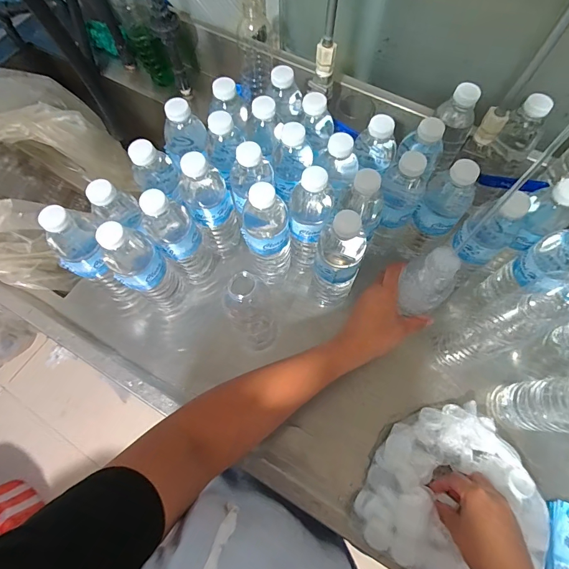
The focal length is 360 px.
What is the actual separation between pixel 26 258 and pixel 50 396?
108.2 cm

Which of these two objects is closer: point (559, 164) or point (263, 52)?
point (559, 164)

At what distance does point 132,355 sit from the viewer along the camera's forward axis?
55.9cm

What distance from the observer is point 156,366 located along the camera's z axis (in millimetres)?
553

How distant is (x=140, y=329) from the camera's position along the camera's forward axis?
22.83 inches

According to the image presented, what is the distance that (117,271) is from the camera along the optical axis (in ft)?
1.44

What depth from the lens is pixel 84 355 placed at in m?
0.55

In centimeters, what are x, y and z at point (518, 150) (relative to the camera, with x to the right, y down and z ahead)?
(32.3, -18.4, 49.5)

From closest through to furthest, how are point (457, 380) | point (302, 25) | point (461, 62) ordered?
point (457, 380), point (461, 62), point (302, 25)

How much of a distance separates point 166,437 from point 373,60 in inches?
28.07

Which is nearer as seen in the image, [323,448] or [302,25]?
[323,448]

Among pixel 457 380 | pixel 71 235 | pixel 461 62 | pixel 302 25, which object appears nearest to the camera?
pixel 71 235

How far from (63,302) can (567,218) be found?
0.73 m

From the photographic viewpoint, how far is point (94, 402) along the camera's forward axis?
138.8 centimetres

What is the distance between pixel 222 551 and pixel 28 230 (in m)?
0.58

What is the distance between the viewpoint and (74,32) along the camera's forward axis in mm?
783

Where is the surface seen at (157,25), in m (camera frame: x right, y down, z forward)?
(-0.220, -0.451, 0.624)

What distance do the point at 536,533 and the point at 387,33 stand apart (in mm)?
762

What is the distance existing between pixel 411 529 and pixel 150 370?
0.41 m

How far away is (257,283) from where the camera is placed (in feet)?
1.93

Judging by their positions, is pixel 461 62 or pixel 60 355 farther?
pixel 60 355

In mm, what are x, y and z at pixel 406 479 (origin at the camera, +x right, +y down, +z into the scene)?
(155, 248, 456)

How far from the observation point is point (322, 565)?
0.37 metres
